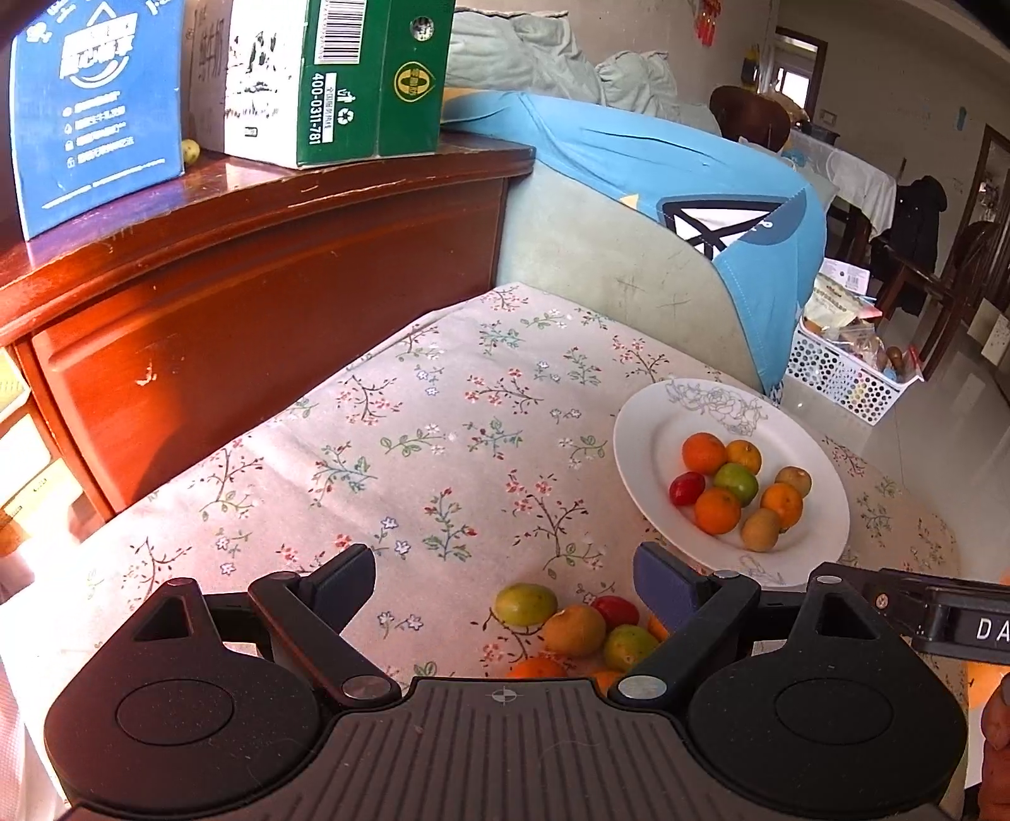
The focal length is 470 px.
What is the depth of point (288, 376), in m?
0.330
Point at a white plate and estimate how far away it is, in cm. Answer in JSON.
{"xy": [661, 414], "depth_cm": 36.0}
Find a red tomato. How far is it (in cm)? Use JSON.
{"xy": [689, 485], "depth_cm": 29.1}
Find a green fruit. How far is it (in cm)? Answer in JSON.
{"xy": [521, 605], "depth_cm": 22.4}
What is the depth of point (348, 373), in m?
0.360
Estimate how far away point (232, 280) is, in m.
0.247
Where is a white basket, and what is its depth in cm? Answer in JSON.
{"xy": [832, 372], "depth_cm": 105.4}
